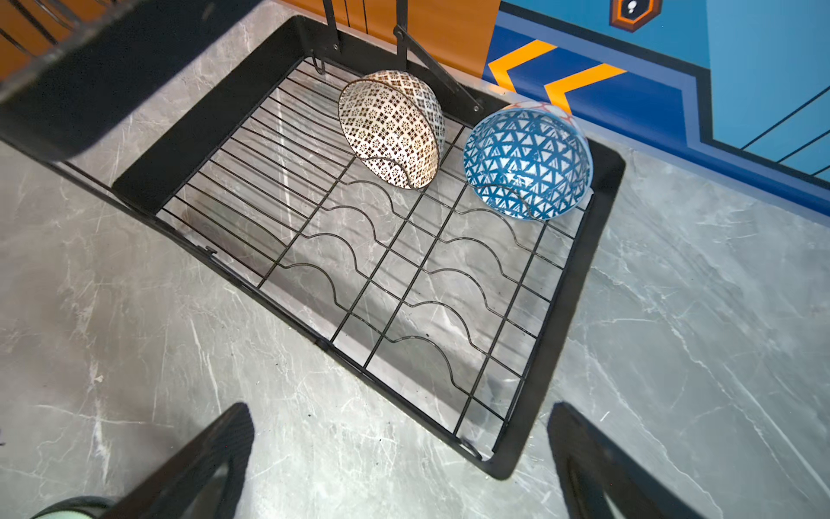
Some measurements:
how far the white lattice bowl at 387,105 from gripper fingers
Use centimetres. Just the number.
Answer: 29.9
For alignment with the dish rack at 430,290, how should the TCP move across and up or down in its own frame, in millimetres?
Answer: right: 29; down: 81
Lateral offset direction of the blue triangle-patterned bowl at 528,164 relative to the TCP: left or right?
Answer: right
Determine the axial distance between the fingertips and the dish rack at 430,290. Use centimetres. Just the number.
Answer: 18.8
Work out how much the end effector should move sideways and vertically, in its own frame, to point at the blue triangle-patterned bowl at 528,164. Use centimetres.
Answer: right: 12.4; up: 3.0
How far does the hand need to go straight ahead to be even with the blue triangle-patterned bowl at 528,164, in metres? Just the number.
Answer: 0.227
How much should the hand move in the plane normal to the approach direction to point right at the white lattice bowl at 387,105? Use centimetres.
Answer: left: 1.5; up: 7.7
